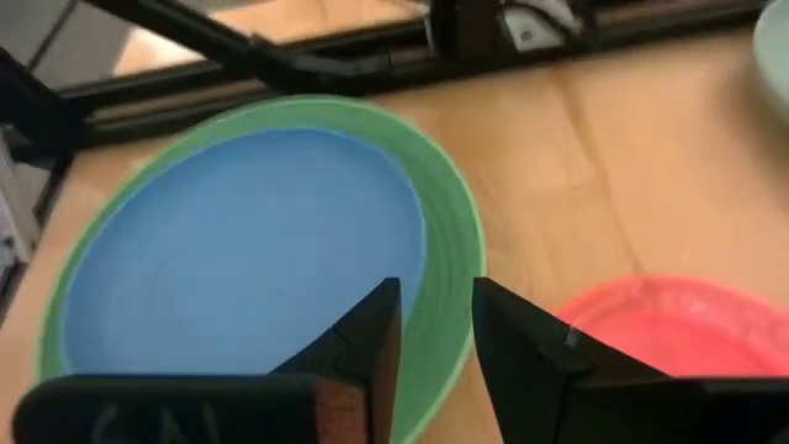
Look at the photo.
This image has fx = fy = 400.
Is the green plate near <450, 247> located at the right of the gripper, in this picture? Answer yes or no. Yes
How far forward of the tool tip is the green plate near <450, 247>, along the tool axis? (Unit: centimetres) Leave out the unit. 9.7
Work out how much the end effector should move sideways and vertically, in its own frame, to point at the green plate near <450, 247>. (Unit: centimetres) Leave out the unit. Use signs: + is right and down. 1.8, 2.8
